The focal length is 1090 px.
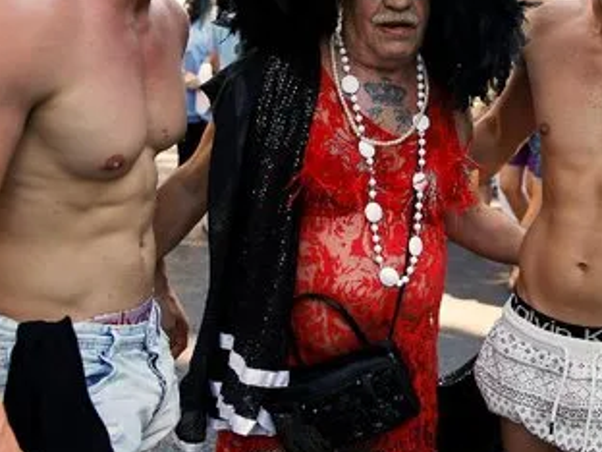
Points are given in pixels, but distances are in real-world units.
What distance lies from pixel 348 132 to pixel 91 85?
2.27ft

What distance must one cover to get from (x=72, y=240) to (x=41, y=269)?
0.26 ft

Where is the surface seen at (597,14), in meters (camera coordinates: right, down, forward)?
(0.73, -0.52, 2.63)

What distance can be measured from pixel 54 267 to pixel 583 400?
1.21m

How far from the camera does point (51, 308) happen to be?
2141mm

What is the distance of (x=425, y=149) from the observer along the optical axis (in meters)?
2.61

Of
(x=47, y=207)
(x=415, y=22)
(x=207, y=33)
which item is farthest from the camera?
(x=207, y=33)

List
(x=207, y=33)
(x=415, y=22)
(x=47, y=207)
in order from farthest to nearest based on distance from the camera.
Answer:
(x=207, y=33)
(x=415, y=22)
(x=47, y=207)

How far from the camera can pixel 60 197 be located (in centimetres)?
209

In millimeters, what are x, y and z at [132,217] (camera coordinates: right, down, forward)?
(-337, -19, 2232)

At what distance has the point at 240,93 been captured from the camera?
8.27 feet

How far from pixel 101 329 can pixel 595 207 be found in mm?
1149

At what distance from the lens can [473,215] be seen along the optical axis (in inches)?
110

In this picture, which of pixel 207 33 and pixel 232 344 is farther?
pixel 207 33

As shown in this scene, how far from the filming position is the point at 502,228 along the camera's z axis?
281 centimetres

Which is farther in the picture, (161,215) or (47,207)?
(161,215)

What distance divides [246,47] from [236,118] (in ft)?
0.73

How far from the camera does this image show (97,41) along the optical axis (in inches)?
82.4

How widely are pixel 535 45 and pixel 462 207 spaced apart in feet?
1.50

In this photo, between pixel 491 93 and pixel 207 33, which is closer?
pixel 491 93

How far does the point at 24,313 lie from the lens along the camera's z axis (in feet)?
7.03

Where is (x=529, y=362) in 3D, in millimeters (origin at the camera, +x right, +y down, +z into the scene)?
(545, 325, 2594)

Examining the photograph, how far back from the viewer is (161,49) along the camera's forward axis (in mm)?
2334
